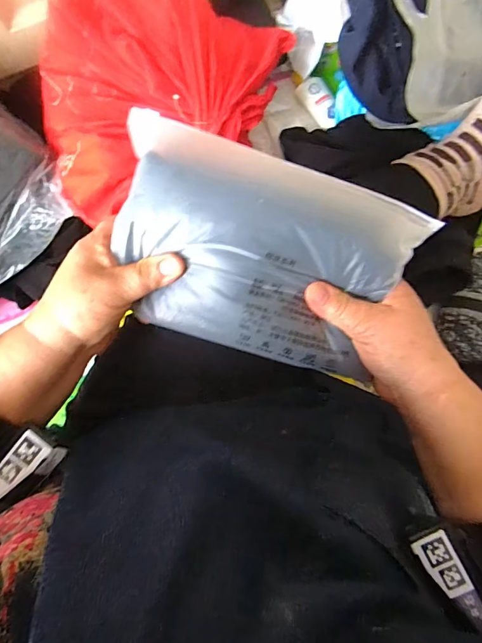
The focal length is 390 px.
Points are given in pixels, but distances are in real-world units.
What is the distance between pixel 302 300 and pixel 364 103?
31.5 centimetres

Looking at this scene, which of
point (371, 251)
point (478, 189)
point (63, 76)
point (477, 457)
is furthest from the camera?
point (478, 189)

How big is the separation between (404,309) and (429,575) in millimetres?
178

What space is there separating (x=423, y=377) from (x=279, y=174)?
0.605ft

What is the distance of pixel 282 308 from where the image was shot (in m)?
0.312

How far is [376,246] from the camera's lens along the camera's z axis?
0.981 ft

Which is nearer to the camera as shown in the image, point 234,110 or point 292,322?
point 292,322

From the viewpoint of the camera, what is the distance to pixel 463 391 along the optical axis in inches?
10.92

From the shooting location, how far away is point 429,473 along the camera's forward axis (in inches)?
11.79

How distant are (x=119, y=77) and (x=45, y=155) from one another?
115 mm

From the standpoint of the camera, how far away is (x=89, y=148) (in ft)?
1.375

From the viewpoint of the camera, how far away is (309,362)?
0.316 meters

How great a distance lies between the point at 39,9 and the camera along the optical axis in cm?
42.7

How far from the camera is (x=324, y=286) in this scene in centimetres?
31.0

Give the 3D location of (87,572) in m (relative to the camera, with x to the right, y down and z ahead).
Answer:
(-0.082, 0.134, 0.210)

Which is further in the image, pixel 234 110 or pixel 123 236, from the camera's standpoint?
pixel 234 110

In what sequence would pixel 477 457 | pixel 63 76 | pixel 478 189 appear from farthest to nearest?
pixel 478 189
pixel 63 76
pixel 477 457

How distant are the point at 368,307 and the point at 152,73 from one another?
33.3 centimetres

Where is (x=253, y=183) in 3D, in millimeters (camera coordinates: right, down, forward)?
(9, -103, 294)

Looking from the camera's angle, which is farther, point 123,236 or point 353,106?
point 353,106

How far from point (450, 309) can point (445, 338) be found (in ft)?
0.131

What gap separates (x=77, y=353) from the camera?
309 mm

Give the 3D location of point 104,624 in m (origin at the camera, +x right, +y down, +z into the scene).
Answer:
(-0.068, 0.151, 0.196)
